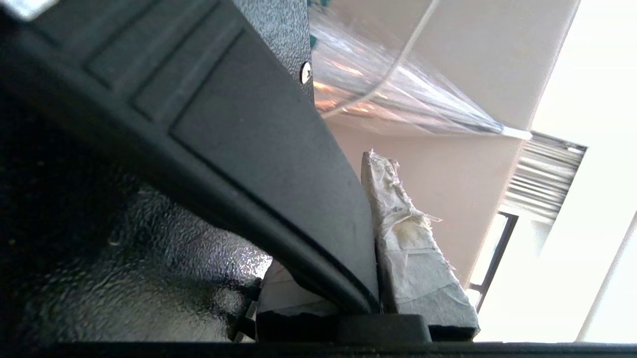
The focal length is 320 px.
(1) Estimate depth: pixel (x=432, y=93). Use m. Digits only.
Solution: 0.472
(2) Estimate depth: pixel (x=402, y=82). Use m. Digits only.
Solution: 0.438
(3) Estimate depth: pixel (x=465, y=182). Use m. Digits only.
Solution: 0.522
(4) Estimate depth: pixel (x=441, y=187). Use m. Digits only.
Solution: 0.526
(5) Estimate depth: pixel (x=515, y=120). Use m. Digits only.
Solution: 0.500
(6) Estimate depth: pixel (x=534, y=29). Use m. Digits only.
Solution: 0.474
